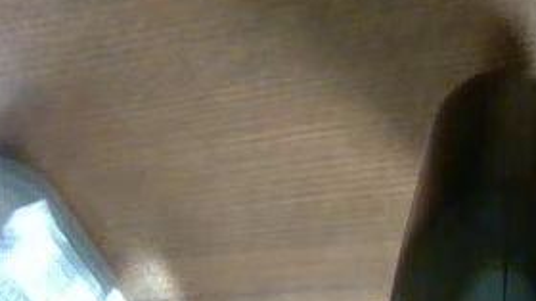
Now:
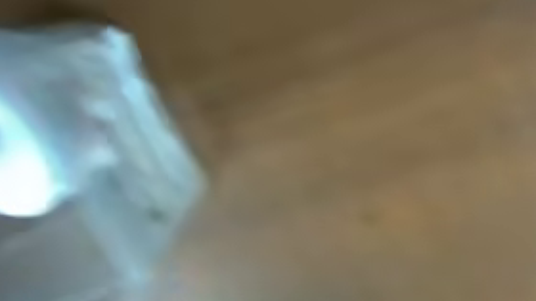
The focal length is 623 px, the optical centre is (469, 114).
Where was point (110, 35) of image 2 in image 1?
[16, 216]
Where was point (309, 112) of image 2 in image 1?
out of view
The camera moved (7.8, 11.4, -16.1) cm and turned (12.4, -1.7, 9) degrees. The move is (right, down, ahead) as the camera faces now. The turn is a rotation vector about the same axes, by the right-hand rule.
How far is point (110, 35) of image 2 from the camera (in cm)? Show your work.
In image 1: (16, 216)
Lens distortion: too large to triangulate
Depth by eye ≈ 30.6 cm
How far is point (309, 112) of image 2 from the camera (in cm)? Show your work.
In image 1: out of view, so can't triangulate
Depth by eye ≈ 33.7 cm
